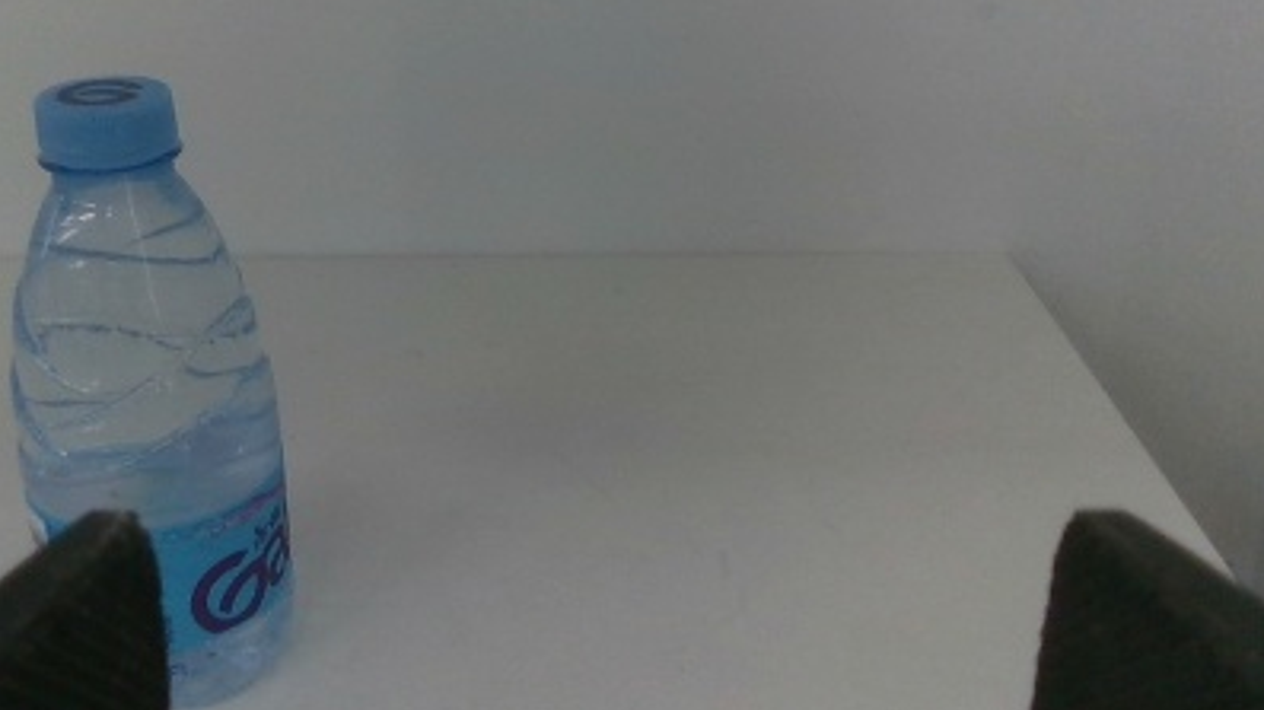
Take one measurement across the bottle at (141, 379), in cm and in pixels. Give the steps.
Real size ≈ 16.2 cm
Edge pixels: (106, 77), (180, 703)
Size in the image = √((180 − 106)² + (703 − 77)²) = 630 px
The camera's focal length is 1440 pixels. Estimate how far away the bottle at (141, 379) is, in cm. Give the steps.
Depth = focal length × real size ÷ size in the image = 1440 × 16.2 ÷ 630 = 37.0 cm
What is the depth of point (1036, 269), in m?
0.65
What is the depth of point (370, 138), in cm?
62.6
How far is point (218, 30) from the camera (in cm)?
60.6
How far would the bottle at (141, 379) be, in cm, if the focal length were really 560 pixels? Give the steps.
Depth = focal length × real size ÷ size in the image = 560 × 16.2 ÷ 630 = 14.4 cm
